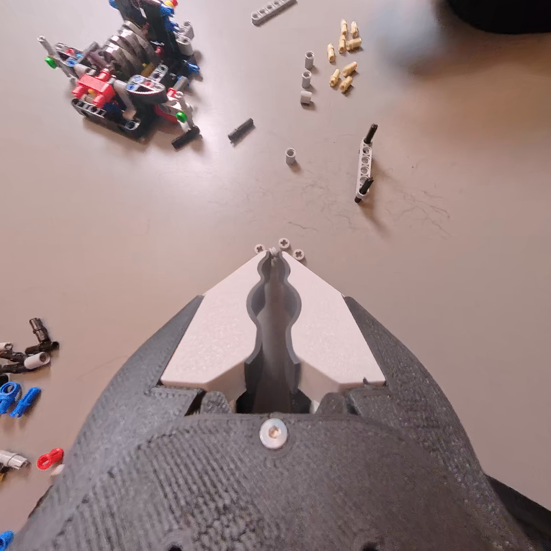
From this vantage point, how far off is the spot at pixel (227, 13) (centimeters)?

20.6

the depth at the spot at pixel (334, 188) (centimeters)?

17.0

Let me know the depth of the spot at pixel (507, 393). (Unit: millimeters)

141

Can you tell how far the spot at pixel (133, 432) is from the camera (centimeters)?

5.4

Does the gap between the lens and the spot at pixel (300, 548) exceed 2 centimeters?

Yes

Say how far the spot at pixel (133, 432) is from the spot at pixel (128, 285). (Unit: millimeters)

122

